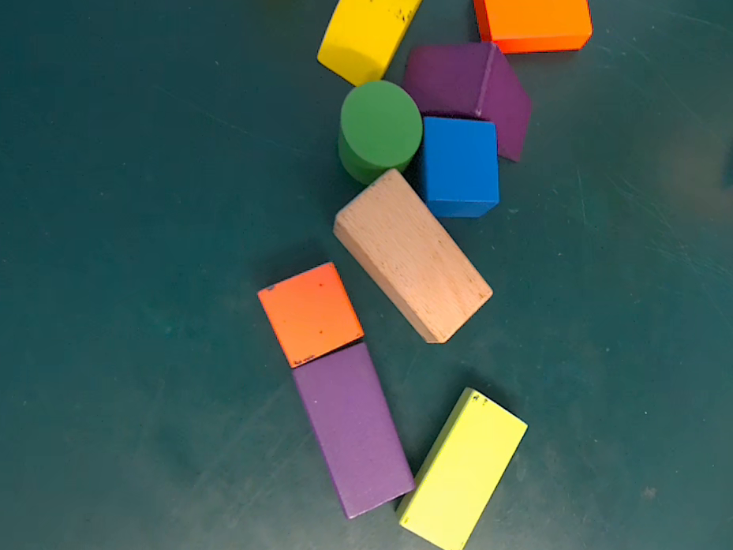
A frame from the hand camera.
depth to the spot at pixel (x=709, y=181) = 246 mm
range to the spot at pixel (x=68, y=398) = 222 mm
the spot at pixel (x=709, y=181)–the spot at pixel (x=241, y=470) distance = 255 mm
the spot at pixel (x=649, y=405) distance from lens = 236 mm
